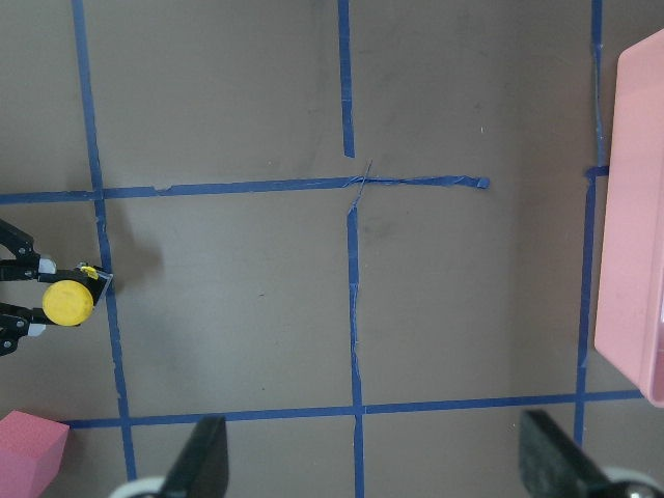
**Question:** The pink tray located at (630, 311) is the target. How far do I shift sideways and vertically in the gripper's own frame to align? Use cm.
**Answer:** right 25.1, down 2.5

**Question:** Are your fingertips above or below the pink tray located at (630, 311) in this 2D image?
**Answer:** Below

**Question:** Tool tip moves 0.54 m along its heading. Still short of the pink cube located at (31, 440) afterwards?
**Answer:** No

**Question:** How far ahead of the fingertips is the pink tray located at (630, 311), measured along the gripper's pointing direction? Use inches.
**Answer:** 10.7

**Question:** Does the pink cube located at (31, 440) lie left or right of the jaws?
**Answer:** left

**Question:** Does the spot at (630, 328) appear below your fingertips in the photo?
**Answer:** No

